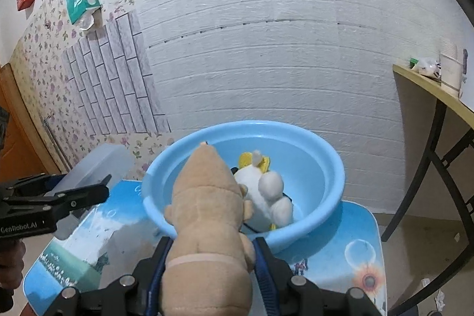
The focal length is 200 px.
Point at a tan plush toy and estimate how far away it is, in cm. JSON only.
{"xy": [207, 287], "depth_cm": 7.5}
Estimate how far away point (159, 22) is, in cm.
54.9
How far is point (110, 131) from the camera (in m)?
1.036
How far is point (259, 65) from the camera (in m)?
0.567
